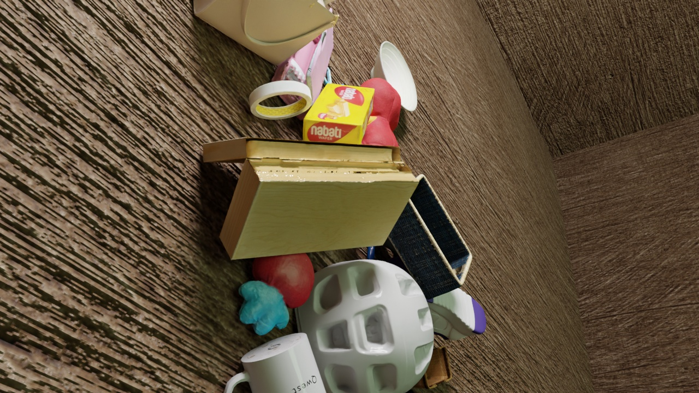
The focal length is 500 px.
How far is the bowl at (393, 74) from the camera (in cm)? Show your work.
Opposite edges: (384, 41), (413, 111)
True span ≈ 18.2 cm
Span in the image = √((413 − 384)² + (111 − 41)²) = 76 px
Depth = focal length × true span ÷ span in the image = 500 × 18.2 ÷ 76 = 119.7 cm
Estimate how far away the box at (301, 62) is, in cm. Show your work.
Opposite edges: (271, 82), (333, 35)
True span ≈ 13.9 cm
Span in the image = √((333 − 271)² + (82 − 35)²) = 78 px
Depth = focal length × true span ÷ span in the image = 500 × 13.9 ÷ 78 = 89.1 cm
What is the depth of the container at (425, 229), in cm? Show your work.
Opposite edges: (408, 201), (459, 287)
True span ≈ 17.8 cm
Span in the image = √((459 − 408)² + (287 − 201)²) = 100 px
Depth = focal length × true span ÷ span in the image = 500 × 17.8 ÷ 100 = 89.0 cm
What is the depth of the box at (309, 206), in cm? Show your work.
Opposite edges: (230, 200), (417, 183)
True span ≈ 25.1 cm
Span in the image = √((417 − 230)² + (200 − 183)²) = 188 px
Depth = focal length × true span ÷ span in the image = 500 × 25.1 ÷ 188 = 66.8 cm
